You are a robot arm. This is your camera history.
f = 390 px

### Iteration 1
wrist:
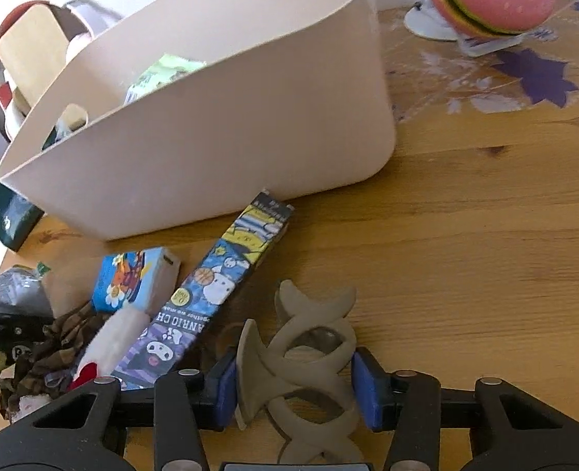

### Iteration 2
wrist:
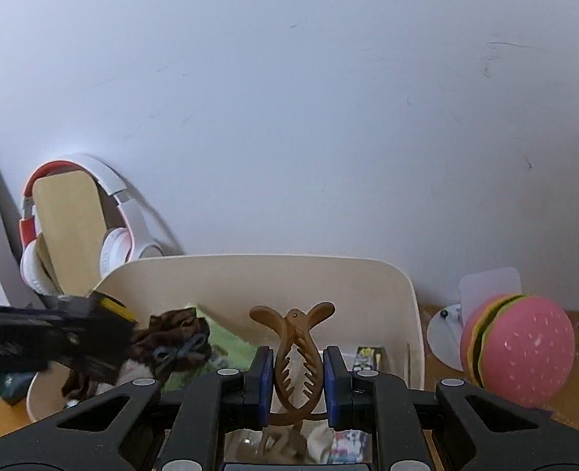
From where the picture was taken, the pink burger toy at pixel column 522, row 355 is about 8 inches away.
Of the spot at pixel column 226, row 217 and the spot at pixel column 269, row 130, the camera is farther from the spot at pixel column 226, row 217.
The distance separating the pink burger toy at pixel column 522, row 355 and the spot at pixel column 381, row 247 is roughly 7 inches.
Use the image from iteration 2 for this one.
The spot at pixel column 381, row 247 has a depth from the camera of 14 inches.
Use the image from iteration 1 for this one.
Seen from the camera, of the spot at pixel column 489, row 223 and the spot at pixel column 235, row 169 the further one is the spot at pixel column 235, row 169.
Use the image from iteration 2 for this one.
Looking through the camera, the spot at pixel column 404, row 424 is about 3 inches away.
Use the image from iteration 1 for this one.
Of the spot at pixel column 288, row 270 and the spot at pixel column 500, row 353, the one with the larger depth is the spot at pixel column 288, row 270.
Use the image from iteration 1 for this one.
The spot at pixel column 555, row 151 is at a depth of 7 inches.
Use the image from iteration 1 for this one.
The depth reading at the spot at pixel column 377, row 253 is 7 inches.
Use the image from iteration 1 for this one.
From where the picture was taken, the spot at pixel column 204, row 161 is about 8 inches away.
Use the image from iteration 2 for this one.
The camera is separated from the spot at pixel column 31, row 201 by 16 inches.
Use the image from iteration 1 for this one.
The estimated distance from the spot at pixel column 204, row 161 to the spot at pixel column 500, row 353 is 6 inches.
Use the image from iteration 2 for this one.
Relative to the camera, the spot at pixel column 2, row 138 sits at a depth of 15 inches.
